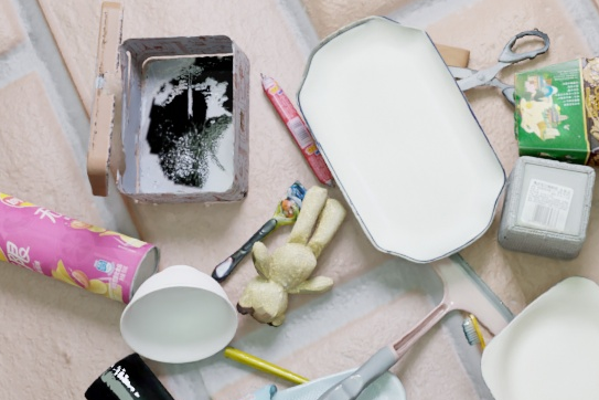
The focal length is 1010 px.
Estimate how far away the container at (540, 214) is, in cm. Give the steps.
Opposite edges: (554, 160), (538, 255)
Real span across the line of sight ~ 9.9 cm
Apparent span = sqrt((554 - 538)**2 + (255 - 160)**2) = 96 px
Depth = focal length * real span / apparent span = 1010 * 9.9 / 96 = 104.2 cm
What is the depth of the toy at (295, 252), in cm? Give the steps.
Opposite edges: (344, 206), (239, 312)
Real span across the line of sight ~ 15.8 cm
Apparent span = sqrt((344 - 239)**2 + (312 - 206)**2) = 149 px
Depth = focal length * real span / apparent span = 1010 * 15.8 / 149 = 107.1 cm
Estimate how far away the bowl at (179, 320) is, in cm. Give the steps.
Opposite edges: (121, 314), (239, 314)
Real span across the line of sight ~ 12.5 cm
Apparent span = 239 - 121 = 118 px
Depth = focal length * real span / apparent span = 1010 * 12.5 / 118 = 107.0 cm
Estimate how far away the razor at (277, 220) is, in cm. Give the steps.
Opposite edges: (306, 189), (219, 282)
Real span across the line of sight ~ 13.8 cm
Apparent span = sqrt((306 - 219)**2 + (282 - 189)**2) = 127 px
Depth = focal length * real span / apparent span = 1010 * 13.8 / 127 = 109.7 cm
